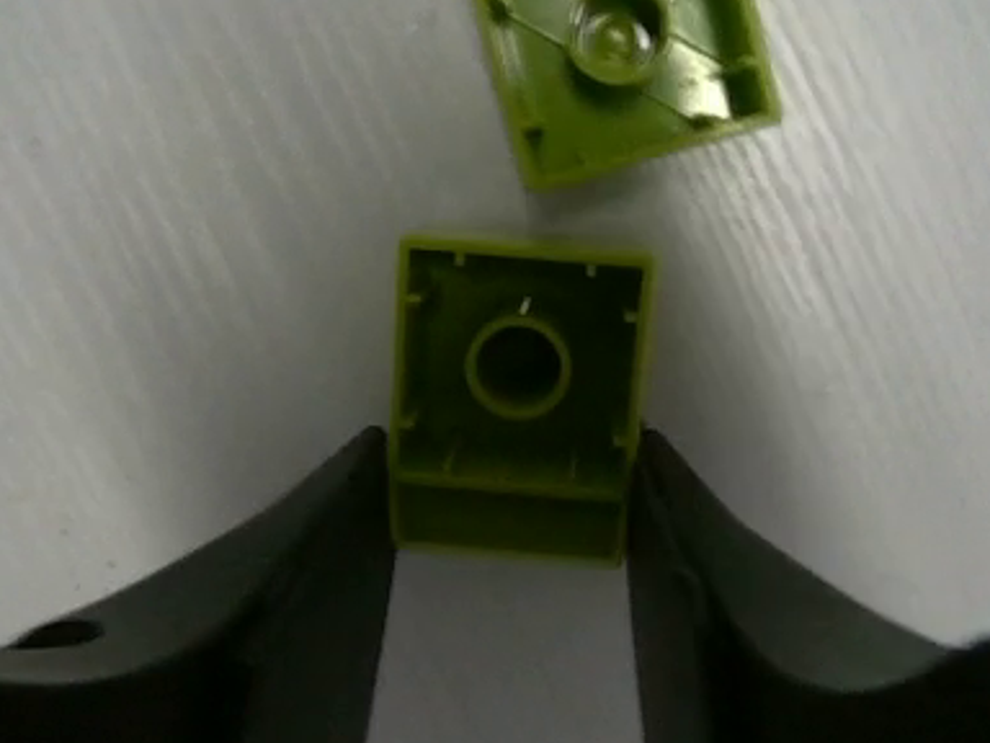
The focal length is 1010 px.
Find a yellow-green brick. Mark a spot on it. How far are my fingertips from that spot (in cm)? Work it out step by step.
Where the fingertips would meet: at (512, 450), depth ≈ 14.9 cm
Yellow-green brick: at (516, 380), depth ≈ 13.8 cm
Ahead = object depth - fingertip depth = 13.8 - 14.9 = -1.1 cm
Right of the fingertips ≈ 0.1 cm
Down from the fingertips ≈ -1.1 cm
Total distance = √(ahead² + right² + down²) = √((-1.1)² + 0.1² + (-1.1)²) = 1.6 cm
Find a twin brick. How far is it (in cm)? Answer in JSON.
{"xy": [620, 19], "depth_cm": 12.2}
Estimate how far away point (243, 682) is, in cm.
7.3
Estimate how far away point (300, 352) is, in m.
0.150
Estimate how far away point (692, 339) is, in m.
0.148
